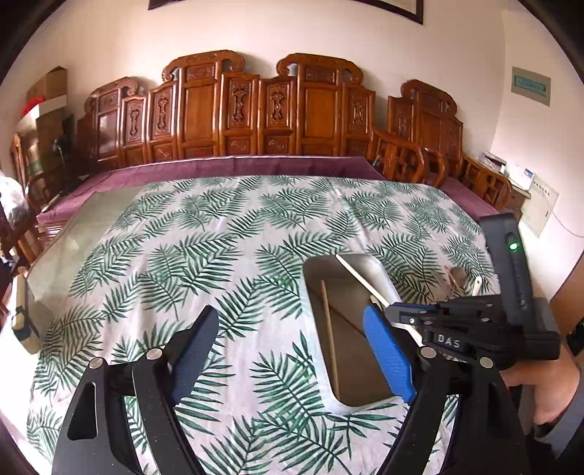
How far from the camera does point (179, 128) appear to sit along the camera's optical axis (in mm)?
1075

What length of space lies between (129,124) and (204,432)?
5.292 feet

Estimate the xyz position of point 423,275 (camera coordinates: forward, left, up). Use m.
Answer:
(0.376, -0.254, -0.052)

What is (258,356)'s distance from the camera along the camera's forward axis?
0.252m

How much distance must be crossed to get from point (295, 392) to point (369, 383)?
91 millimetres

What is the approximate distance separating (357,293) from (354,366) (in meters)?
0.121

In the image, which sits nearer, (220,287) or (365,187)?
(220,287)

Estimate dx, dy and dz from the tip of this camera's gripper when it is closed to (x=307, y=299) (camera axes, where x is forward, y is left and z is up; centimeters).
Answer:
(13.3, -1.9, -2.6)

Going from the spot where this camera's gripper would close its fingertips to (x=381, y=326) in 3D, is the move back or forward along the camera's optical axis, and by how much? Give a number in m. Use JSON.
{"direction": "back", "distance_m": 0.031}

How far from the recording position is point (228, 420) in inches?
7.27

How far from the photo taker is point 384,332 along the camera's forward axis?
0.311ft

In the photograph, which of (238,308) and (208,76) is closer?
(238,308)

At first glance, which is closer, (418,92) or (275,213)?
(275,213)

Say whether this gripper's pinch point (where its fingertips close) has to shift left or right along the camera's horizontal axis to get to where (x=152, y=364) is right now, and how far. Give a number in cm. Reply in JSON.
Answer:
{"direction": "left", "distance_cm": 5.4}

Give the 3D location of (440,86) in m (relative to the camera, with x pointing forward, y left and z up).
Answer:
(1.032, -1.082, 1.174)

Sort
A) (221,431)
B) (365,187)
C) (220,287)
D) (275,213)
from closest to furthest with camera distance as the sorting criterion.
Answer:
(221,431)
(220,287)
(275,213)
(365,187)

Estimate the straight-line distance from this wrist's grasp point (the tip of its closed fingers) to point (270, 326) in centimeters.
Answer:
17.4

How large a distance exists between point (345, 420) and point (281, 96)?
1384 millimetres

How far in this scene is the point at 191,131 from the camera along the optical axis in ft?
3.612

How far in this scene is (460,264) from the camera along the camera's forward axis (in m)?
0.406

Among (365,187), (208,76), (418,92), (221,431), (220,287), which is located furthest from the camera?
(418,92)

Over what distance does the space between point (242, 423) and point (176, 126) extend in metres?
1.421

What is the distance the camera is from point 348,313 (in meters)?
0.307

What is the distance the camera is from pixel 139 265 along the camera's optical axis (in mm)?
346

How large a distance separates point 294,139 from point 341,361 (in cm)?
121.6

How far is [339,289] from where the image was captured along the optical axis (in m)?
0.338

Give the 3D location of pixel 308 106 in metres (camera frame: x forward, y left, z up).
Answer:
(1.111, -0.100, 0.819)
